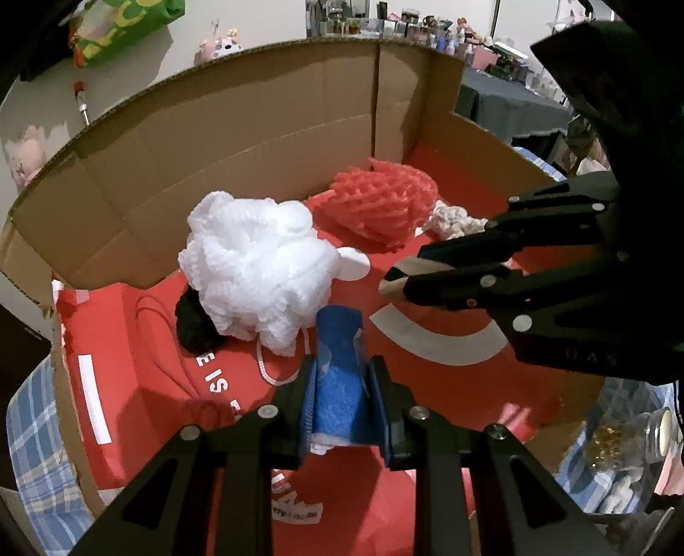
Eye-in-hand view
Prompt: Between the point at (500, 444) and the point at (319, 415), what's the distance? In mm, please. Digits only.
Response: 66

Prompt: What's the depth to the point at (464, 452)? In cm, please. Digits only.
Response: 6.4

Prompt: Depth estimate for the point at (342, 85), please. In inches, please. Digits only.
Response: 5.7

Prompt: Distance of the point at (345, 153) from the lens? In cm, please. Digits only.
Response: 20.2

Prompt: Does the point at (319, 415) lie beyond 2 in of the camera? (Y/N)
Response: Y.

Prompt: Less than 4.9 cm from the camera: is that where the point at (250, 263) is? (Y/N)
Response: N.

